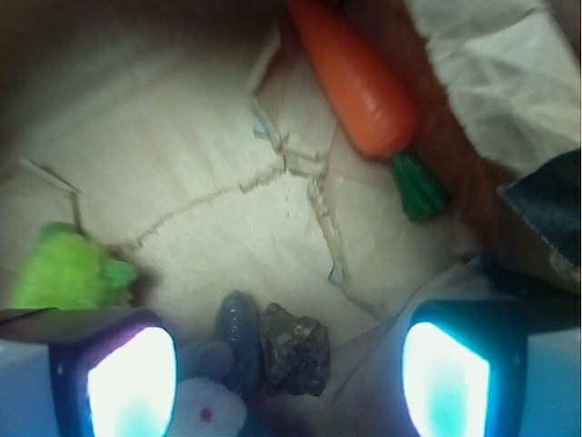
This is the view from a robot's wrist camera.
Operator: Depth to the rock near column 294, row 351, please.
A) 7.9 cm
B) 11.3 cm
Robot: B
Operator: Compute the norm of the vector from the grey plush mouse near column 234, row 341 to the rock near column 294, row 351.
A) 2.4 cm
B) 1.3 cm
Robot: A
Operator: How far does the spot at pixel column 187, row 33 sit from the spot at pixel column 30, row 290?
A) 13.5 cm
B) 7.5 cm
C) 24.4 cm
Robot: A
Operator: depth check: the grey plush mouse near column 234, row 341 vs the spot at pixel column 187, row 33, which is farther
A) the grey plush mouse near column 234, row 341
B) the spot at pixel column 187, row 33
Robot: B
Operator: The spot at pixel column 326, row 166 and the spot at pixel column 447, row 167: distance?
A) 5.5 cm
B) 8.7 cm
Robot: A
